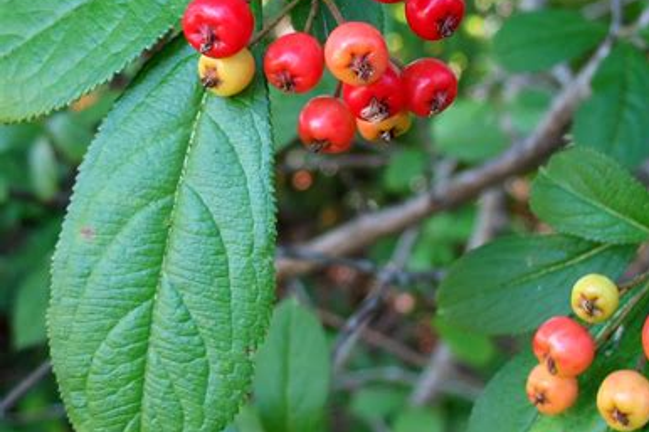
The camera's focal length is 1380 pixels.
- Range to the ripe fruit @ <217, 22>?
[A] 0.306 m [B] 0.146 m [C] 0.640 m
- B
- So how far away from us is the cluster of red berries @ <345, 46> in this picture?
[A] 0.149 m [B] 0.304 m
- A
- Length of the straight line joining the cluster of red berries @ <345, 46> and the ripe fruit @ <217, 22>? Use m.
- 0.014 m
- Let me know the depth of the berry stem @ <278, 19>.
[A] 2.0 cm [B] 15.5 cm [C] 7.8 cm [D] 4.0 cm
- B
